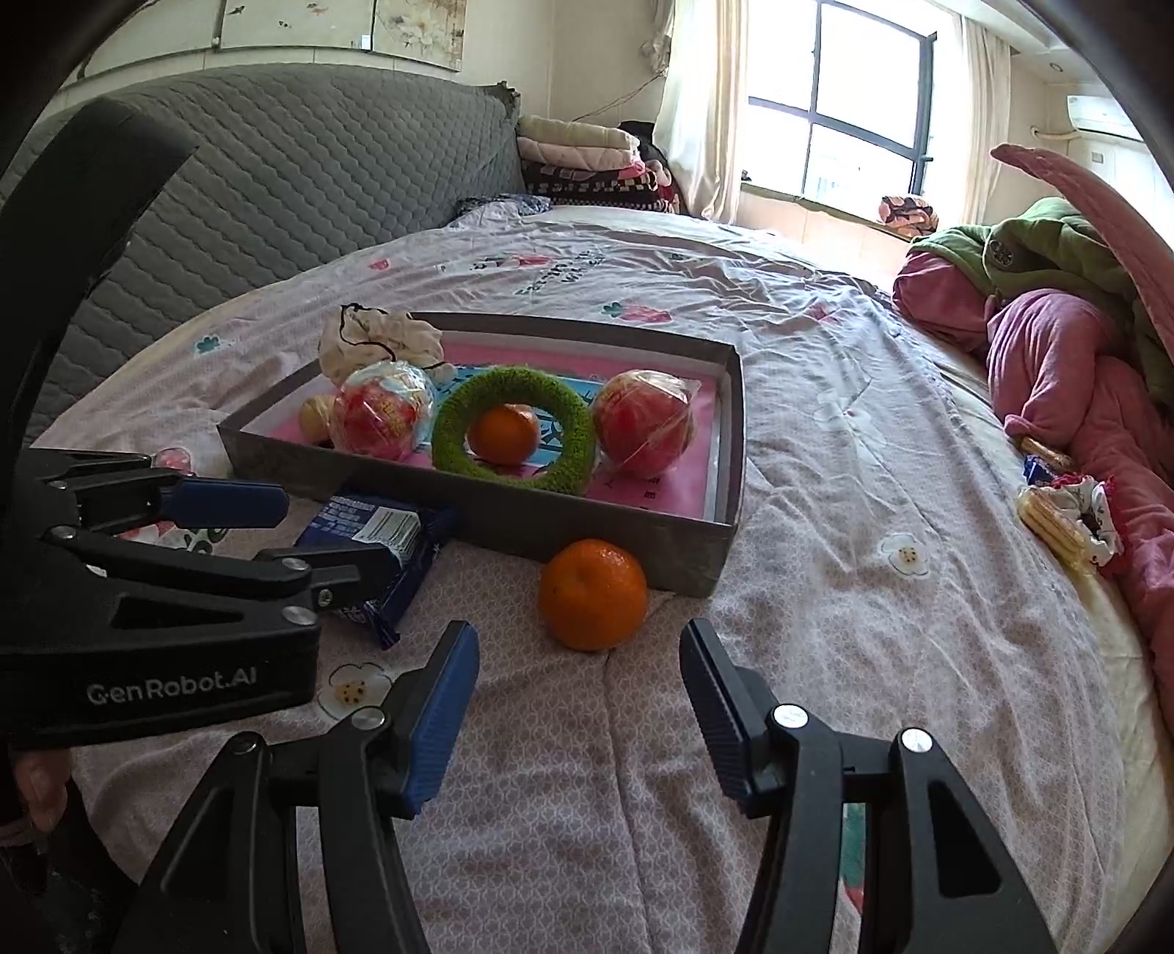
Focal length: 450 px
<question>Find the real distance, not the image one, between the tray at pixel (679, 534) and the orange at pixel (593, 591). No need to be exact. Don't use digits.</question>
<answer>four centimetres</answer>
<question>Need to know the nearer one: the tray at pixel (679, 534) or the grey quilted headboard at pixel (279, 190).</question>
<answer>the tray</answer>
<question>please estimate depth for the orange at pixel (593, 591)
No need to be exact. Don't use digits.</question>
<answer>fifteen centimetres</answer>
